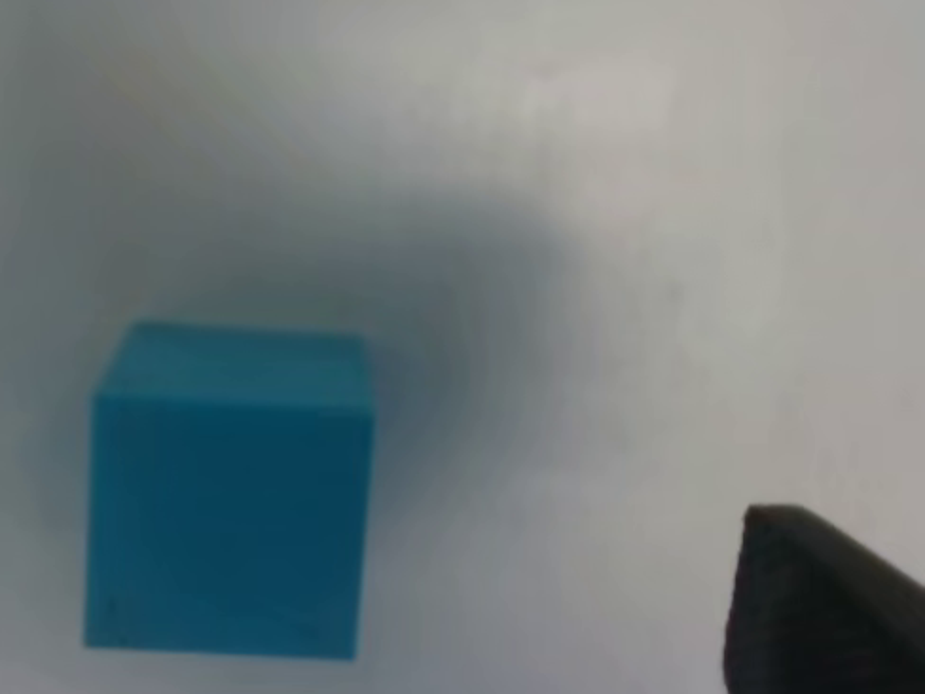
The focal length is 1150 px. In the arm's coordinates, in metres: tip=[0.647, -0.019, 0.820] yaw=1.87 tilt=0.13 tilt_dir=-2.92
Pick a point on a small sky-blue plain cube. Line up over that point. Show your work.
Small sky-blue plain cube: pixel (232, 435)
Going straight down, the gripper lands at: (346, 379)
Offset right in the picture ≈ -0.016 m
Offset up in the picture ≈ -0.005 m
Picture right, in the arm's axes = (cos(yaw), sin(yaw)) = (cos(1.87), sin(1.87)) = (-0.295, 0.956)
Picture up, in the arm's axes = (-sin(yaw), cos(yaw)) = (-0.956, -0.295)
Move = offset right × picture right + offset up × picture up = -0.016 × (-0.295, 0.956) + (-0.005) × (-0.956, -0.295) = (0.009, -0.014) m
Target = tip + move = (0.647, -0.019) + (0.009, -0.014) = (0.656, -0.033) m
Length of the move = √(0.009² + (-0.014)²) = 0.017 m
Lined up before moving (within 0.02 m)? 0.017 < 0.02, so yes
